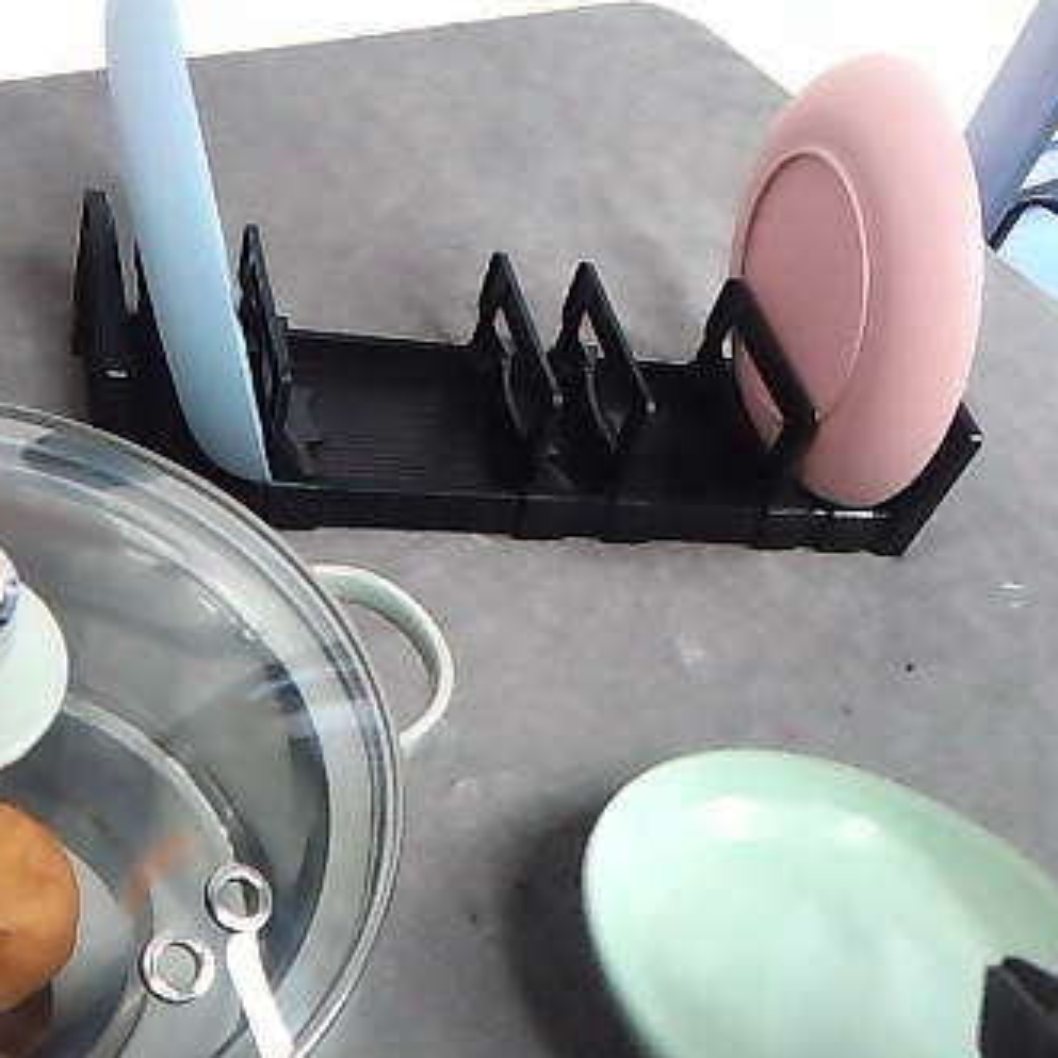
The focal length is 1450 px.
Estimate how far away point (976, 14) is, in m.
1.49
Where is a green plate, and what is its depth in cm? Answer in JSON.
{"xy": [797, 922], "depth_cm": 54.6}
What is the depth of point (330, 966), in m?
0.35
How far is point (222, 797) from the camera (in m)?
0.46
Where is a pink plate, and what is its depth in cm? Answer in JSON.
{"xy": [861, 260], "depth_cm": 61.1}
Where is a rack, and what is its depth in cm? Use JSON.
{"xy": [500, 433], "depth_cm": 70.1}
